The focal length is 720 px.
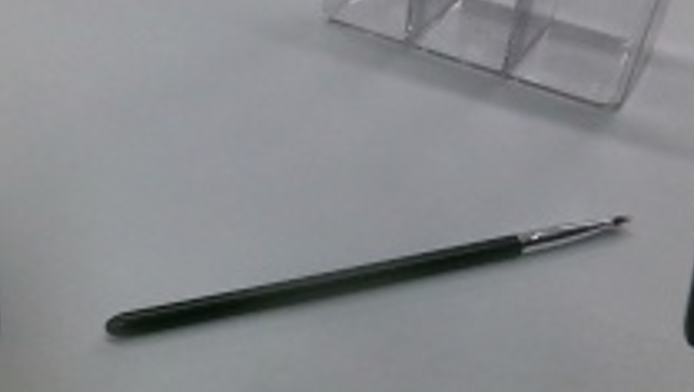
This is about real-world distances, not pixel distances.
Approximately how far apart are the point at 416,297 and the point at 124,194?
0.317 feet

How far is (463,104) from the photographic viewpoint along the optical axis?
269mm

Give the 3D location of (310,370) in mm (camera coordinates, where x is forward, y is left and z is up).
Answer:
(181, 9, -43)

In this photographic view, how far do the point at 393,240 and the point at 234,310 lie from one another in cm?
5.2

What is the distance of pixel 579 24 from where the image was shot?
0.25m

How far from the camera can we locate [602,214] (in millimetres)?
229

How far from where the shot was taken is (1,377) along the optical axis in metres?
0.17

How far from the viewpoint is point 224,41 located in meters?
0.30

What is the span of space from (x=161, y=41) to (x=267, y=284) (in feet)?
0.47

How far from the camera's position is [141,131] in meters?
0.25

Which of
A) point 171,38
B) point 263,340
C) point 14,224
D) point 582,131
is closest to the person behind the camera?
point 263,340

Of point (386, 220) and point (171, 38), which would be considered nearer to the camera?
point (386, 220)

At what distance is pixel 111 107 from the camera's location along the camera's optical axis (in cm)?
25.8

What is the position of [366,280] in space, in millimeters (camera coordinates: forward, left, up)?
(203, -5, -23)

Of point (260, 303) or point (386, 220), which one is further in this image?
point (386, 220)

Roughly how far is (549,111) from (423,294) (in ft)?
0.34

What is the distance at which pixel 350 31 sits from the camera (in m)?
0.31

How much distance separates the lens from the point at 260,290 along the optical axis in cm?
19.3

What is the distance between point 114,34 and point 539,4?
17.1 centimetres

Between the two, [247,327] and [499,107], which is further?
[499,107]

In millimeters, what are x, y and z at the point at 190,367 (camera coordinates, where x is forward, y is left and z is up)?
(179, 39, -42)

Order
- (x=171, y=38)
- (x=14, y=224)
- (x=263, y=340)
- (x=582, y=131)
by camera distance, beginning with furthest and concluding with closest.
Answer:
(x=171, y=38) > (x=582, y=131) > (x=14, y=224) > (x=263, y=340)

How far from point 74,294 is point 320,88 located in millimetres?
123
